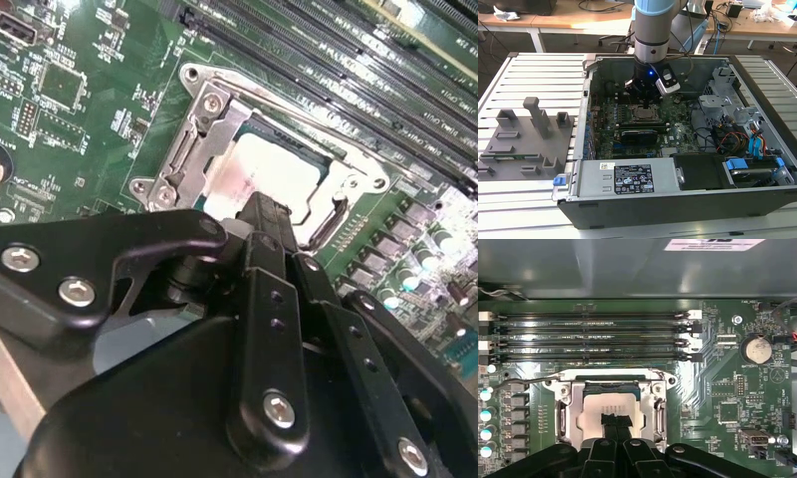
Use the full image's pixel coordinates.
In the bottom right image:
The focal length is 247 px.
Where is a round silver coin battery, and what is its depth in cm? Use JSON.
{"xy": [753, 349], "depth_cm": 18.7}
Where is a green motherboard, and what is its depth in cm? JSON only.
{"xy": [713, 384], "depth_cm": 19.2}
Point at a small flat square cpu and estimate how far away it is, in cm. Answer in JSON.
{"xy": [611, 404], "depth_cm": 18.2}
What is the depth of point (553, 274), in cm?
13.0
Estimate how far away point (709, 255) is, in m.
0.095
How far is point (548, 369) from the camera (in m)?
0.190
